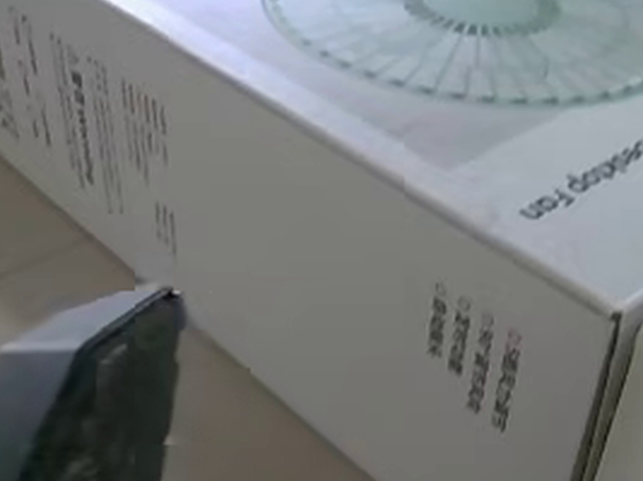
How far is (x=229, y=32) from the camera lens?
216 mm

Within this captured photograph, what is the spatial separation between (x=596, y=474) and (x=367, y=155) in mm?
72

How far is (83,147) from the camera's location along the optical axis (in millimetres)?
267

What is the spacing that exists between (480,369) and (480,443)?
0.059ft

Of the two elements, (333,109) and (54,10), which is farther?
(54,10)

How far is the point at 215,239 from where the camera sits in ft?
0.76

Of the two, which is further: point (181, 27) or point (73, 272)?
point (73, 272)

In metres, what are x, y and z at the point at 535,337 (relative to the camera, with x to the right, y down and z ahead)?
(0.037, 0.017, 0.159)

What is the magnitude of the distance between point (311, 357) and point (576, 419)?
0.246 ft

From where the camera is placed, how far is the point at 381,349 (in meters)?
0.20

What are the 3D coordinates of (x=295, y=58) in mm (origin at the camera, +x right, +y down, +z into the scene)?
(-5, -40, 208)

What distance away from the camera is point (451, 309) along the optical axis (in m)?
0.17

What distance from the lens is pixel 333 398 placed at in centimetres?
21.8

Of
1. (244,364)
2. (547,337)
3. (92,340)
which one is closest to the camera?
(92,340)

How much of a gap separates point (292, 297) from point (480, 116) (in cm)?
5.9

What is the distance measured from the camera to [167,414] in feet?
0.33

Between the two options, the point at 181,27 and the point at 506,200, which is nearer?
the point at 506,200

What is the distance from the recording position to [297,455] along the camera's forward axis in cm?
22.5

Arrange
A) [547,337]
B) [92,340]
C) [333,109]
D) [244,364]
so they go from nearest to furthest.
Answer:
[92,340]
[547,337]
[333,109]
[244,364]

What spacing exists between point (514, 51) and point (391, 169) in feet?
0.20

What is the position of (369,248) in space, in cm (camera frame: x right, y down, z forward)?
(1.0, 0.2, 18.5)

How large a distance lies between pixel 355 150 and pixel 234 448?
0.09 metres

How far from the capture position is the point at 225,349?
252 mm
